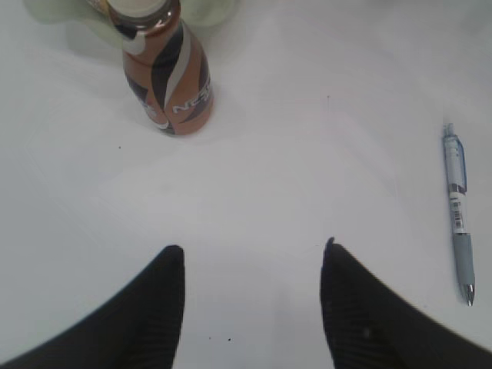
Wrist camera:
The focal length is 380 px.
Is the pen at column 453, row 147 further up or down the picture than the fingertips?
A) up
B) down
A) up
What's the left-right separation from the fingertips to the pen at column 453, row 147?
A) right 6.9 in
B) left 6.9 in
A) right 6.9 in
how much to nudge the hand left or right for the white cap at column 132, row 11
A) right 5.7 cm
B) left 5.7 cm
B) left 5.7 cm
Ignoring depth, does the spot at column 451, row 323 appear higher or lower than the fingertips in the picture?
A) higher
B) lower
B) lower
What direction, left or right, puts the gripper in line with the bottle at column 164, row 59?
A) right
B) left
B) left
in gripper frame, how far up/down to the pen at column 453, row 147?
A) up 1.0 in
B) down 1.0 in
B) down 1.0 in
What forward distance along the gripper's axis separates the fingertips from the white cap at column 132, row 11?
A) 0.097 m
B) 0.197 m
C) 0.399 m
A) 0.097 m
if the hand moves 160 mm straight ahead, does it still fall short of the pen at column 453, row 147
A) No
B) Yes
B) Yes
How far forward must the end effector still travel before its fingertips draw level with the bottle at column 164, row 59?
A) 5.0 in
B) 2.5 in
A) 5.0 in
